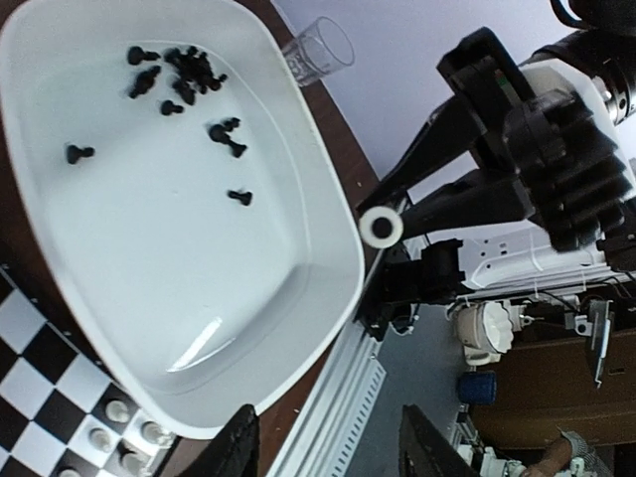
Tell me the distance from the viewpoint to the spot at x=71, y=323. 0.18 meters
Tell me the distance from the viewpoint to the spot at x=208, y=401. 0.23 meters
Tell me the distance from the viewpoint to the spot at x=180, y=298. 0.27 meters
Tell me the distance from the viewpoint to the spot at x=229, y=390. 0.24 meters
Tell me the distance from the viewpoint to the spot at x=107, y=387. 0.20 meters
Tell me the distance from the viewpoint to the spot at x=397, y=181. 0.15 meters
